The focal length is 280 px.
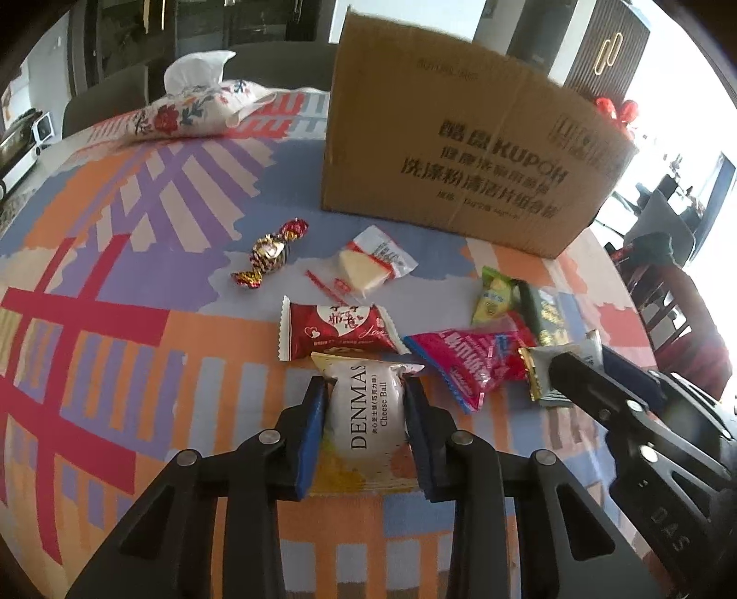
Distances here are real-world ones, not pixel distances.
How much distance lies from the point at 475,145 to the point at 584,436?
208mm

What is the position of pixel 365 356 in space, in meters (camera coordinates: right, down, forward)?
(0.000, 0.022, 0.145)

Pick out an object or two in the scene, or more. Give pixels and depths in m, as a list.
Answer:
- cheese wedge packet (373, 267): 0.169 m
- floral tissue pouch (194, 108): 0.222 m
- gold-red wrapped candy (270, 251): 0.153 m
- red packet (336, 330): 0.134 m
- pink packet (465, 360): 0.133 m

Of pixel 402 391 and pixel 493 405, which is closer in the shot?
pixel 402 391

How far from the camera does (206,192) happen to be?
20.0cm

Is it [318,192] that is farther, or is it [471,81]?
[318,192]

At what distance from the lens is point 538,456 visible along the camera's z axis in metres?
0.063

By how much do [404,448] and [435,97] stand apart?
17.4 cm

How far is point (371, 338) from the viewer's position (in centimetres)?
13.6

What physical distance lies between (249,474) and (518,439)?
143mm

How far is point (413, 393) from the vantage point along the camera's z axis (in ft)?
0.335

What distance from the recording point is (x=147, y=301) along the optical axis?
5.48 inches

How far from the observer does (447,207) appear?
19.3 centimetres

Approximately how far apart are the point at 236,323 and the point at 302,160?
7.24 inches

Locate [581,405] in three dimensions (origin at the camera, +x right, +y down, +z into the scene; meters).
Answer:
(0.089, 0.038, 0.087)

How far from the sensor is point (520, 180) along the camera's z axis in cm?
16.2

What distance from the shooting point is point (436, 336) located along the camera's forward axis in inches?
5.88
